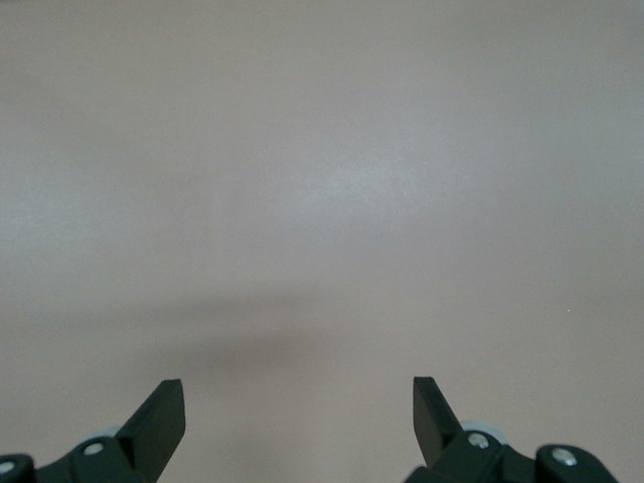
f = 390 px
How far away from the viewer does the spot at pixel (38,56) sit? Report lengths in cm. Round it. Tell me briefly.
Roughly 60 centimetres from the viewpoint.
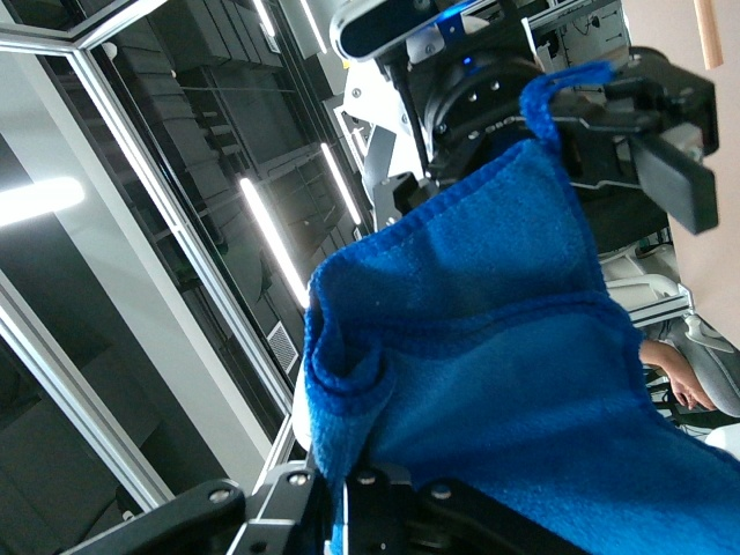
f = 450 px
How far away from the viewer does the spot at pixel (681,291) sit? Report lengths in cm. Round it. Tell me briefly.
Roughly 119 centimetres from the viewpoint.
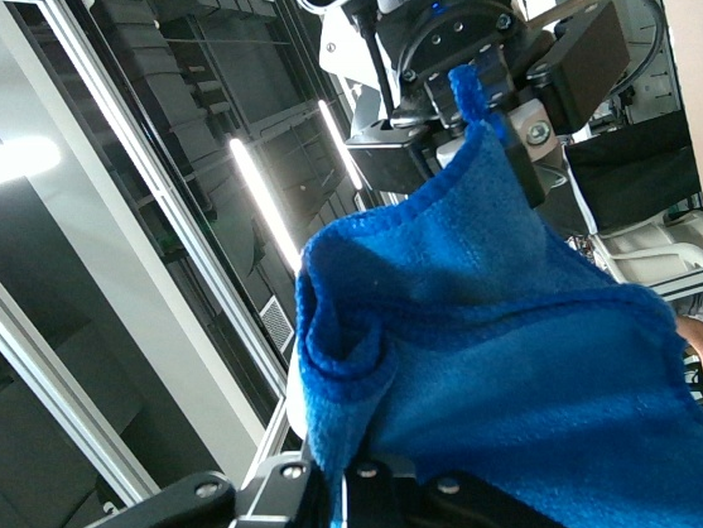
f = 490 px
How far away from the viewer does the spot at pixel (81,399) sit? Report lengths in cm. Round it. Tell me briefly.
Roughly 88 centimetres from the viewpoint.
